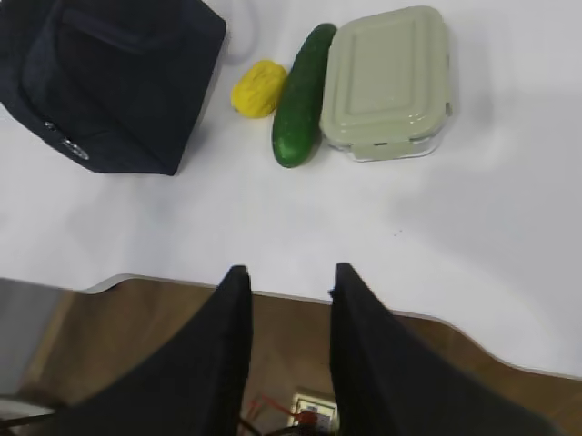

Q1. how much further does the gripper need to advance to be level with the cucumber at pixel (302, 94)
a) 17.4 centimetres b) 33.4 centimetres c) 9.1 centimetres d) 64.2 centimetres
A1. b

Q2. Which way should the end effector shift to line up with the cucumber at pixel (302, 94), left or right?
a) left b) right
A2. b

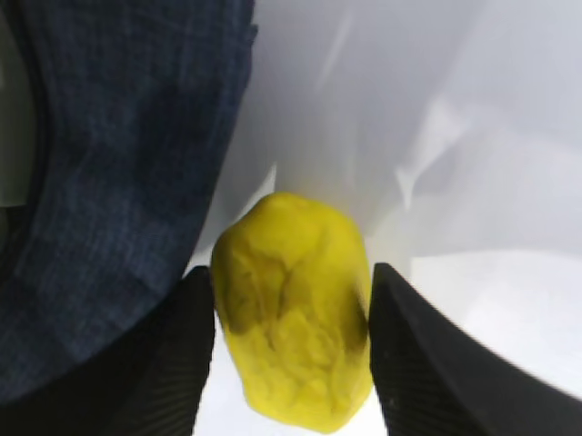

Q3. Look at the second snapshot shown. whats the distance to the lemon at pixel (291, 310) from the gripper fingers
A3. 0.6 centimetres

